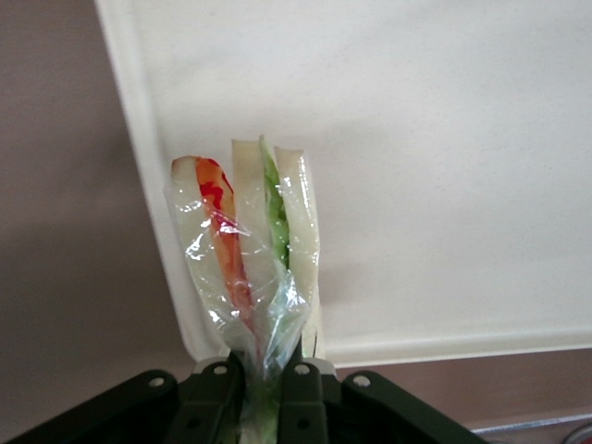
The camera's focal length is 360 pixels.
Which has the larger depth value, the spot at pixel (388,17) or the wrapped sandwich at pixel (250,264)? the spot at pixel (388,17)
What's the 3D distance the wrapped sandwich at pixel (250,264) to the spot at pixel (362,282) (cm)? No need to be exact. 12 cm
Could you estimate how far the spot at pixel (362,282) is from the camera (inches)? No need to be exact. 9 in
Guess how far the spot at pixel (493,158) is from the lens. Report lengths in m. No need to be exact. 0.20 m
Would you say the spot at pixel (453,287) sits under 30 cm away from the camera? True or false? true
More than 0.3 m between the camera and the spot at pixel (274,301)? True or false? false
